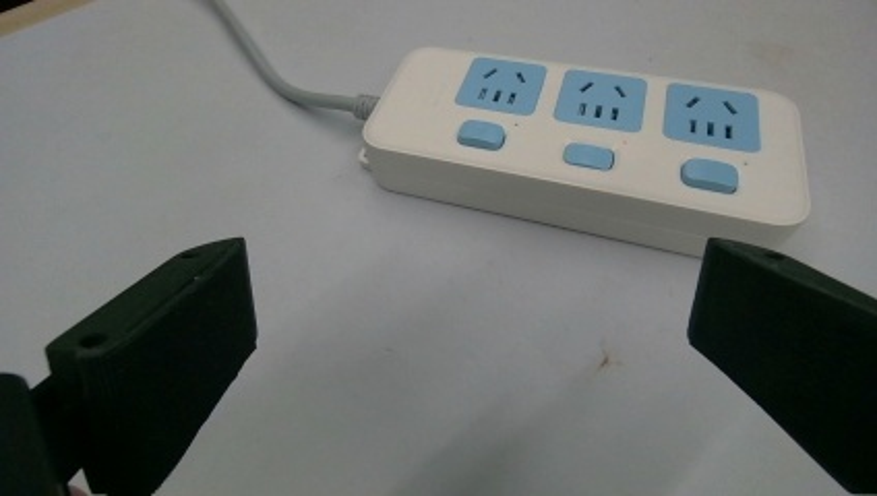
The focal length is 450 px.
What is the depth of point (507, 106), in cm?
18.9
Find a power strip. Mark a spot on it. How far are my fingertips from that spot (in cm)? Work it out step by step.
Where the fingertips would meet: at (476, 278), depth ≈ 11.4 cm
Power strip: at (652, 160), depth ≈ 16.7 cm
Forward = object depth - fingertip depth = 16.7 - 11.4 = 5.3 cm
Right of the fingertips ≈ 7.0 cm
Down from the fingertips ≈ -4.0 cm
Total distance = √(forward² + right² + down²) = √(5.3² + 7.0² + (-4.0)²) = 9.6 cm
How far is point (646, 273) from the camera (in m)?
0.175
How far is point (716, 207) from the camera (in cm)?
15.4
